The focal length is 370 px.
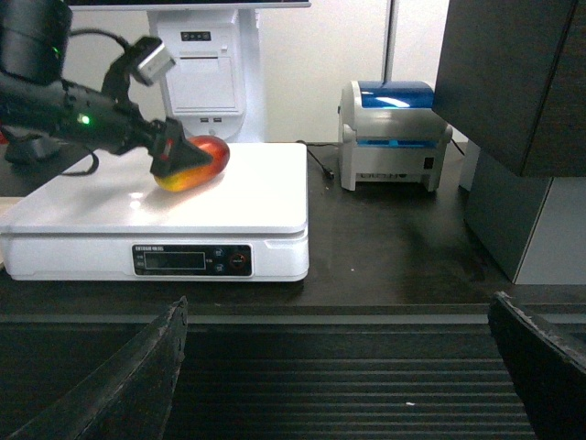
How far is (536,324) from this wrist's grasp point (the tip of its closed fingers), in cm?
4.8

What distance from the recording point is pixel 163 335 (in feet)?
0.279

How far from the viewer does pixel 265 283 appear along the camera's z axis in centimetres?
44.4

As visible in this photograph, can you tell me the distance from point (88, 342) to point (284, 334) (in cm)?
23.3

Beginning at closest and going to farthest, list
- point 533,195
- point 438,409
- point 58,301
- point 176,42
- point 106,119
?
point 106,119
point 533,195
point 58,301
point 438,409
point 176,42

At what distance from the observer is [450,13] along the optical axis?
536mm

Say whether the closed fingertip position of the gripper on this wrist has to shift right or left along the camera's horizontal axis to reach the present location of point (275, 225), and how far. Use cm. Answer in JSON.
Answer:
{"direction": "left", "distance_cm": 3.4}

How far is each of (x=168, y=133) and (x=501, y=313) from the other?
35.6 cm

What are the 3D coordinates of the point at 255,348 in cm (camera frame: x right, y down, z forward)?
(-5.1, 14.6, 44.5)

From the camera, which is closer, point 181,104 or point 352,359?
point 352,359

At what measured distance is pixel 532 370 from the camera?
0.267 feet

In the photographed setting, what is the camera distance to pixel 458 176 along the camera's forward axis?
73.1 cm

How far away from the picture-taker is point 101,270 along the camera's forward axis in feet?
1.366

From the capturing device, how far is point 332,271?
0.468 metres

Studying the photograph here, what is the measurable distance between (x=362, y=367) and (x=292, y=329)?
10.7cm

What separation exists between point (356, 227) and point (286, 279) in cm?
18.8

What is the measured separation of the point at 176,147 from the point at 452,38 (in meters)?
0.376

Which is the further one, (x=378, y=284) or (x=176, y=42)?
(x=176, y=42)

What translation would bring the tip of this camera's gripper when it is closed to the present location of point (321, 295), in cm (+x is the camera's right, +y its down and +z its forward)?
(1.8, 5.6, 32.7)

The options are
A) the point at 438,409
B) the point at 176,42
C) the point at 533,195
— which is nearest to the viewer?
the point at 533,195

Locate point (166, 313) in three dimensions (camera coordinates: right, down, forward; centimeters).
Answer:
(-3.3, 2.2, 9.3)

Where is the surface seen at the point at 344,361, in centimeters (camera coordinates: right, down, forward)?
(5.7, 16.6, 45.7)

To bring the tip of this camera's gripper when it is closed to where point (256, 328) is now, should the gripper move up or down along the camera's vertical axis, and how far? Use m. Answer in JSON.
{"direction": "down", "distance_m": 0.095}

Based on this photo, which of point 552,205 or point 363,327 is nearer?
point 552,205

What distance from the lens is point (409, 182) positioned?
27.44 inches

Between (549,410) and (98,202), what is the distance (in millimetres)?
475

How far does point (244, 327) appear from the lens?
0.431m
